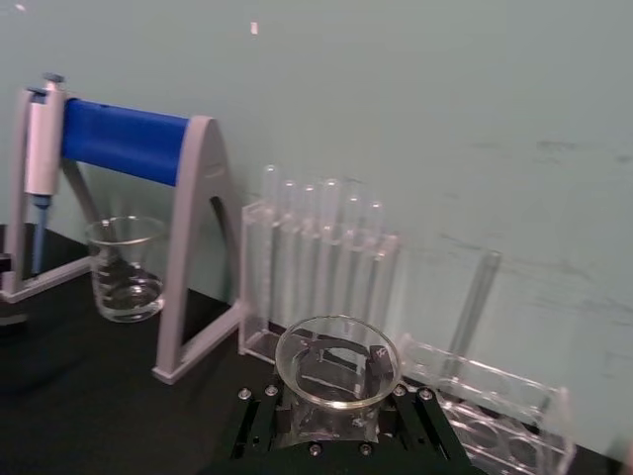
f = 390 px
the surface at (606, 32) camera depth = 11.0 in
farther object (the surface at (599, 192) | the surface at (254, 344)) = the surface at (254, 344)
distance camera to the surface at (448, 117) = 13.7 in
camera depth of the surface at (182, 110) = 19.2 in
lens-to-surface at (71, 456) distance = 13.0 in
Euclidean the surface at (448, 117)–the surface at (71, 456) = 17.4 in
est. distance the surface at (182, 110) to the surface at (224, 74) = 3.2 in
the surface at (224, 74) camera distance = 17.4 in
